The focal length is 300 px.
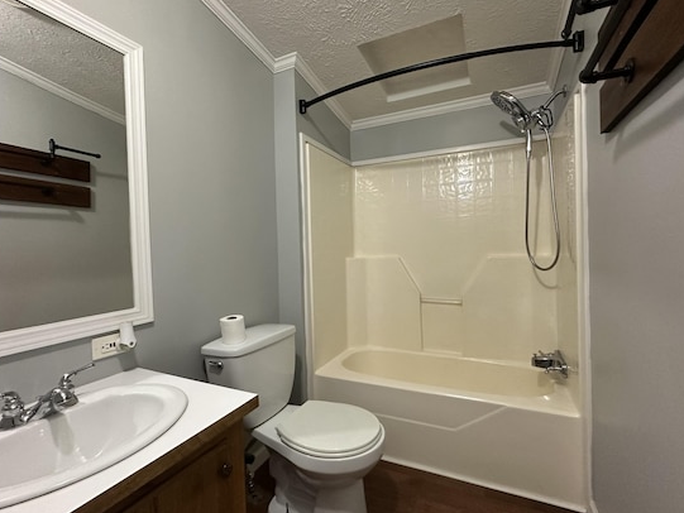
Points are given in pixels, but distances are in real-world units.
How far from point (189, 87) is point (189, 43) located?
7.7 inches

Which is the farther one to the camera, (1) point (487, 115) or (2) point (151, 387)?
(1) point (487, 115)

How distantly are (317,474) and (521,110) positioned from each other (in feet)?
7.24

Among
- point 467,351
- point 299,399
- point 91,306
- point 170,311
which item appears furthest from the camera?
point 467,351

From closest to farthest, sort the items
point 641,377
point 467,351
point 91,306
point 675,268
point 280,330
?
point 675,268, point 641,377, point 91,306, point 280,330, point 467,351

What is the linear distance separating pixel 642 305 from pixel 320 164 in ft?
5.64

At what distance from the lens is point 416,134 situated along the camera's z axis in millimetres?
2357

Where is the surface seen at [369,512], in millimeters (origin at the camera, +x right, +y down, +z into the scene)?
(129, 1171, 1402)

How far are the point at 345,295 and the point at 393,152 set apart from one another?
1.21 metres

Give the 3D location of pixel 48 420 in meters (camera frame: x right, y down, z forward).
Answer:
(-0.74, 0.41, 0.78)

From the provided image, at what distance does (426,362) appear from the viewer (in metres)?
2.27

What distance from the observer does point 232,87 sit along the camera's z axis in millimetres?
1526

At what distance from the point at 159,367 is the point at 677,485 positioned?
1.54 m

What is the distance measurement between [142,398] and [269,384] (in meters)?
0.60

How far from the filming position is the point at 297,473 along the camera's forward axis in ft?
4.43

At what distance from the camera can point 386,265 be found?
2.47m

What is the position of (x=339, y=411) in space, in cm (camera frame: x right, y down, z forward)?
(-1, 71, 141)

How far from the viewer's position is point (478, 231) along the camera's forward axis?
2236mm

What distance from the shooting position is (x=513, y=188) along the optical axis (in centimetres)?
214

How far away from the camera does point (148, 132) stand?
1.14 meters

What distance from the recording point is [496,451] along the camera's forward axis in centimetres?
151

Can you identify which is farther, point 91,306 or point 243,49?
point 243,49

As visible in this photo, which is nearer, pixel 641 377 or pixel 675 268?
pixel 675 268
